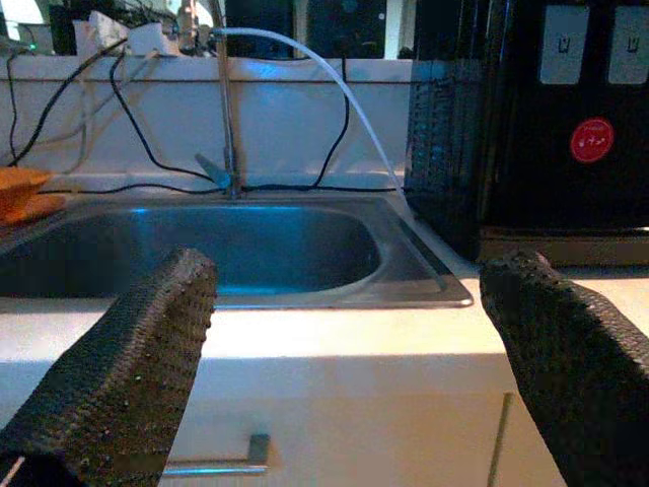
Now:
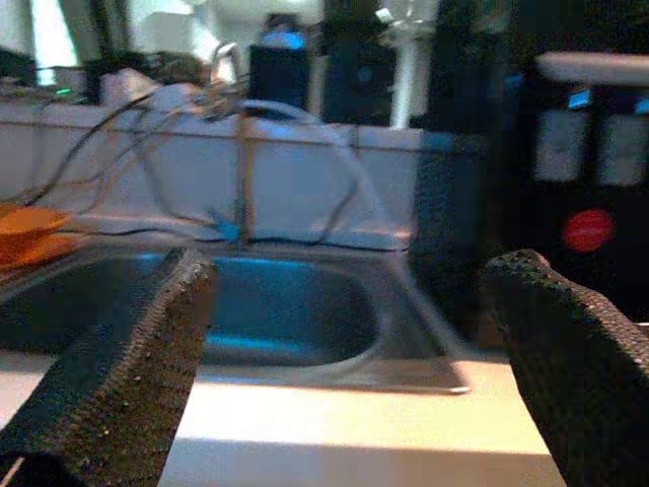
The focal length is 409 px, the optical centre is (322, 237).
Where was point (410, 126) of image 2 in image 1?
[400, 56]
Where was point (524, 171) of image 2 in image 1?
[524, 79]
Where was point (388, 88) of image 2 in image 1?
[376, 17]
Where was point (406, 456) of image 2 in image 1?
[413, 364]
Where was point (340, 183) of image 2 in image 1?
[331, 122]
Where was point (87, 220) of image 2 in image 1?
[74, 179]
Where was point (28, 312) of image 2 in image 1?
[23, 268]
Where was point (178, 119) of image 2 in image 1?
[157, 63]
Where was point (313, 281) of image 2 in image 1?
[311, 223]
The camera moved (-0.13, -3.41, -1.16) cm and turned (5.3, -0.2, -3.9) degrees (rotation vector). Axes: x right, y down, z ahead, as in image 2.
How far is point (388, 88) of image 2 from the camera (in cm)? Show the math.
Same point in image 1: (376, 17)
Lens distortion: small
With the camera's turn undone = (376, 17) rotated by (-5.3, 0.2, 3.9) degrees = (388, 67)
Shift in y = 67 − 88 = -21 px
Pixels from centre = 67 − 237 = -170 px
Depth = (focal length × move down − pixels from centre × move ahead) ÷ shift = (409 × (-3.41) − (-170) × (-1.16)) ÷ (-21) = (-1394.69 − 197.2) ÷ (-21) = -1591.89 ÷ (-21) = 75.8 cm
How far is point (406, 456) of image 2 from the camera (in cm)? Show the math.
Same point in image 1: (413, 364)
Lens distortion: small
With the camera's turn undone = (413, 364) rotated by (-5.3, 0.2, 3.9) degrees = (407, 413)
Shift in y = 413 − 456 = -43 px
Pixels from centre = 413 − 237 = 176 px
Depth = (focal length × move down − pixels from centre × move ahead) ÷ shift = (409 × (-3.41) − 176 × (-1.16)) ÷ (-43) = (-1394.69 − (-204.16)) ÷ (-43) = -1190.53 ÷ (-43) = 27.7 cm
